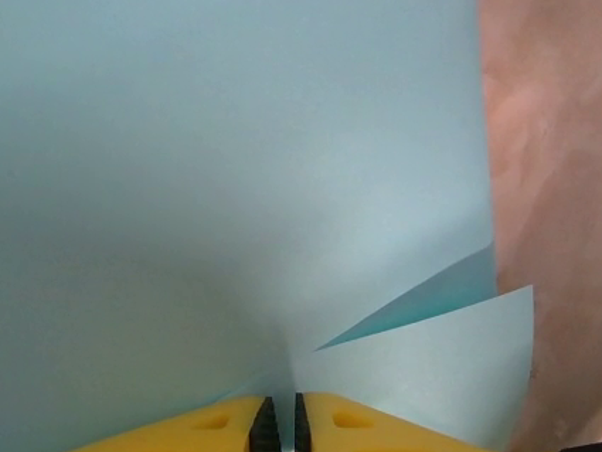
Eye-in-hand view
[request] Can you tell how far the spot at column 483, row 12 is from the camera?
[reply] 0.10 m, roughly.
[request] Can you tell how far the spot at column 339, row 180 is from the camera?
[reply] It's 0.09 m away.
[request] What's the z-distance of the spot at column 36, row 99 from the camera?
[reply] The depth is 0.06 m.
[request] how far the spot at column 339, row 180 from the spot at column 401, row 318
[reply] Around 0.03 m.
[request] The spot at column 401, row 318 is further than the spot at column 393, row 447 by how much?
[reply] Roughly 0.03 m.
